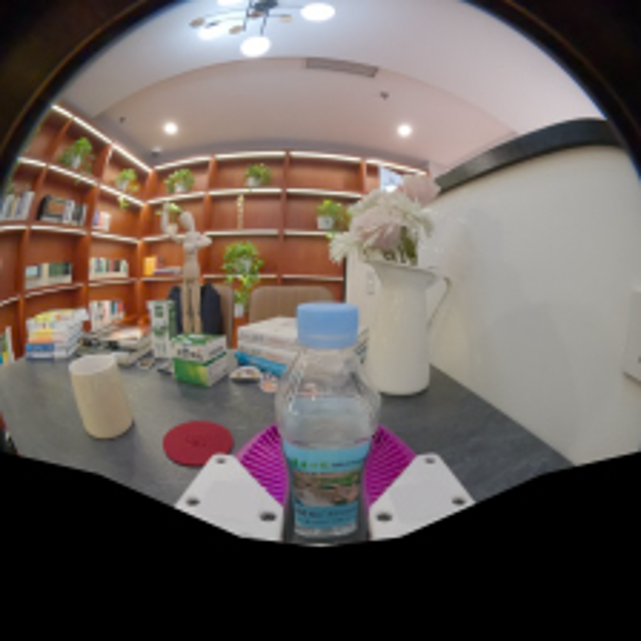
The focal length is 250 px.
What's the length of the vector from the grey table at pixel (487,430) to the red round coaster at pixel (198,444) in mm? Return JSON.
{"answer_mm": 359}
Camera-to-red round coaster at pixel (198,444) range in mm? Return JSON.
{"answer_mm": 229}
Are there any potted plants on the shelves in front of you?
Yes, there are green potted plants on the shelves.
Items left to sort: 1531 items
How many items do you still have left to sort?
I have 1531 items left to sort.
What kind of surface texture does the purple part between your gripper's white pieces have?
Ridged, with many fine lines
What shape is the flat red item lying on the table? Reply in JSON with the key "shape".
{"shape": "round"}
